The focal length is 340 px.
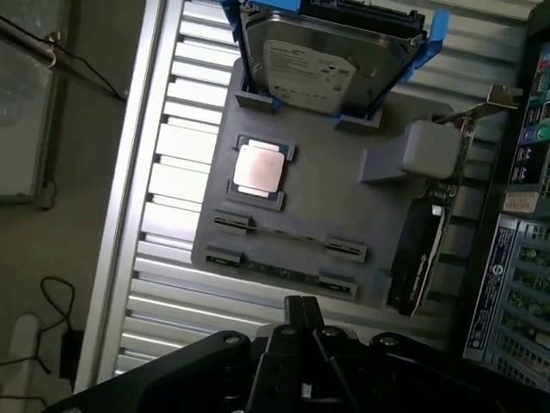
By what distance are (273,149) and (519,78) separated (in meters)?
0.238

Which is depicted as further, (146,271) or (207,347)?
(146,271)

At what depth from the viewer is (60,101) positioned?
119.3cm

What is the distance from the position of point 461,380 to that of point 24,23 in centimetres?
137.4

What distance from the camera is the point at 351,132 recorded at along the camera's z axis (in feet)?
1.063

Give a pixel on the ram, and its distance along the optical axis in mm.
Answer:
(277,269), 330 mm

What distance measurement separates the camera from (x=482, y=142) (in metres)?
0.330

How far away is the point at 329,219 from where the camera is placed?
12.88 inches

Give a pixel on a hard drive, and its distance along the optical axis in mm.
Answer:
(332, 59), 207 mm

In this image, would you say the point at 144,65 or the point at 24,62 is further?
the point at 24,62

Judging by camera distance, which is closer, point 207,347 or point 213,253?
point 207,347

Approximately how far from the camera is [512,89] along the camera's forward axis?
0.202m

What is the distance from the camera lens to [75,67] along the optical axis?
1.842 feet

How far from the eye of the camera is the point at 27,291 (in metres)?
1.236

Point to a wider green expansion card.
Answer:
(422, 259)

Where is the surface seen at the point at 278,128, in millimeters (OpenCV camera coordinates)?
(4, -78, 324)

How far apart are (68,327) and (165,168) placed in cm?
120.5

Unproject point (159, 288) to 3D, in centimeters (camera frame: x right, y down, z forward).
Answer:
(-11.7, 8.0, 34.4)

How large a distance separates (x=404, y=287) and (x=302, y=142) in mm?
159

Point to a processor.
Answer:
(258, 170)

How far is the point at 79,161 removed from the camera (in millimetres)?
1198

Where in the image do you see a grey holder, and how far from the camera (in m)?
(345, 198), 0.326 m
